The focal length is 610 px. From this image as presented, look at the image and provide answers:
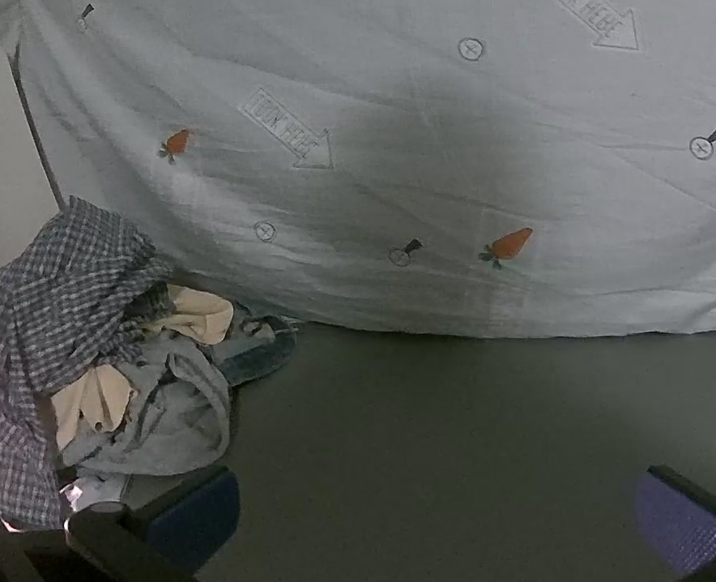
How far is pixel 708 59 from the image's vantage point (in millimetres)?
555

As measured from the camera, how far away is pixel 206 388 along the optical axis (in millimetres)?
679

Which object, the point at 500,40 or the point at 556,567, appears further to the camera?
the point at 500,40

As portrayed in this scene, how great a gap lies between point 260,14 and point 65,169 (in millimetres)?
414

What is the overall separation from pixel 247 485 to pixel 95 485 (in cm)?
18.2

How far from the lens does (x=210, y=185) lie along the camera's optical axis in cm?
79.0

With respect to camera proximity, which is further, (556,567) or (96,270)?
(96,270)

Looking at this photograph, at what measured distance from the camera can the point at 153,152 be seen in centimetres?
79.3

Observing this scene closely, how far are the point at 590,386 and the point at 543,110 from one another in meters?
0.331

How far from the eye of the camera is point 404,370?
2.540ft

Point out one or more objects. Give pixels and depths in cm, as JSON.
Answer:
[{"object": "grey table", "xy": [521, 412], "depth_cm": 65.5}, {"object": "white sheet", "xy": [480, 63], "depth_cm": 63.2}]

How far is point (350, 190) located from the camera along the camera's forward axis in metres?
0.741

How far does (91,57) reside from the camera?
767 mm

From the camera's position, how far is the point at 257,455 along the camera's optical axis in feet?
2.167

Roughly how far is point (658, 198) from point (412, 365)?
14.93 inches

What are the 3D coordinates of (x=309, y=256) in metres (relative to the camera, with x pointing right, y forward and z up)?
(-0.065, 0.798, 0.046)

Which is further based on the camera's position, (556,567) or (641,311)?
(641,311)

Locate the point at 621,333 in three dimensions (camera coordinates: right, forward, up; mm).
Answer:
(350, 744, -55)
